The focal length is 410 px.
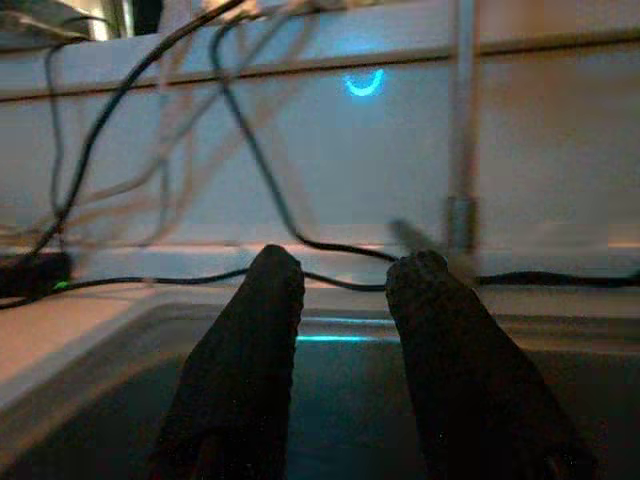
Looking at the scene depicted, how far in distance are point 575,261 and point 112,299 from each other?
422 mm

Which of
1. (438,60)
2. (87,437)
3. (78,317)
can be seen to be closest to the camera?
(87,437)

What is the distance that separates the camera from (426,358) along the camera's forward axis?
7.7 cm

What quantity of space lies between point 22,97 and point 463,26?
405mm

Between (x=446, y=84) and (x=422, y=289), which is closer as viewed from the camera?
(x=422, y=289)

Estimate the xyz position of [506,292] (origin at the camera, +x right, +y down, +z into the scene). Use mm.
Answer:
(156, 47, 340)

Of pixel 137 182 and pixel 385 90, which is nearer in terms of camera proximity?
pixel 385 90

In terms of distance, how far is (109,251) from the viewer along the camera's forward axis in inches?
17.26

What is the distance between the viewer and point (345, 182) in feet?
1.181

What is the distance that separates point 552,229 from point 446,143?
4.73 inches

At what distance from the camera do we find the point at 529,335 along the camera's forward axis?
11.21 inches

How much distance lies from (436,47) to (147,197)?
0.300m

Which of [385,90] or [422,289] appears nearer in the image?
[422,289]

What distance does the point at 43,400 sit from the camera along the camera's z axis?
0.805 ft

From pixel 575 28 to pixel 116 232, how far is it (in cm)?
44.8

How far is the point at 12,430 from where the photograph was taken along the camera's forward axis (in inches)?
8.80

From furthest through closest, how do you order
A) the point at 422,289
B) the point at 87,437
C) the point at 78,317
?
1. the point at 78,317
2. the point at 87,437
3. the point at 422,289

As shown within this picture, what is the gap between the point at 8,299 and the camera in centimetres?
40.3

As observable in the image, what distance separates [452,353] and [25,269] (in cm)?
46.6

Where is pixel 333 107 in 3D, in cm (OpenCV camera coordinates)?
(1.0, -10.8, 33.8)

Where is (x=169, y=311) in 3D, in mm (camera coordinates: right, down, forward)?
(-133, 66, 352)

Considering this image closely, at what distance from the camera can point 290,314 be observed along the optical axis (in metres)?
0.083

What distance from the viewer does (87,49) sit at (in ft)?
1.191
